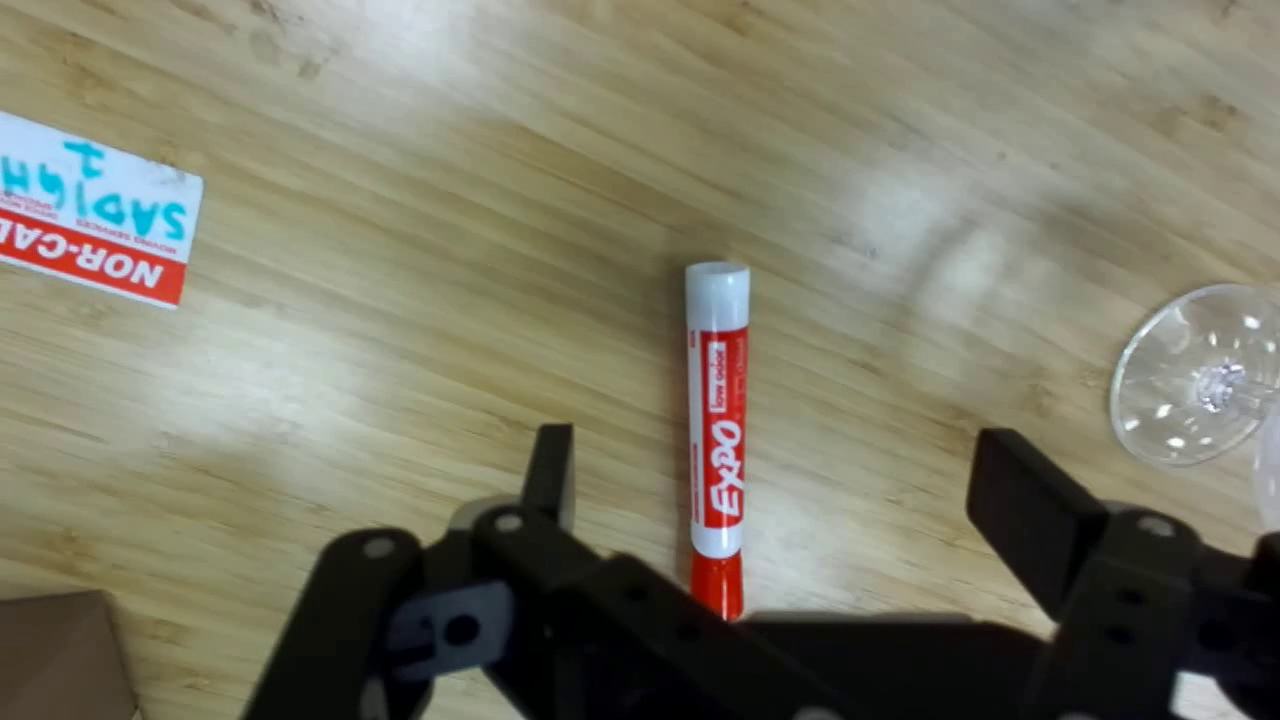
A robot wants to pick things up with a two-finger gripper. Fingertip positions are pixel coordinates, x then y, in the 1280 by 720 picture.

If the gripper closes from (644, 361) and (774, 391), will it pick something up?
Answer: Yes

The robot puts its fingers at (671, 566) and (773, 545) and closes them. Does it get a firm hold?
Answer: No

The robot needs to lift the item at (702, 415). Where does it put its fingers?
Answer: [[655, 448], [771, 436]]

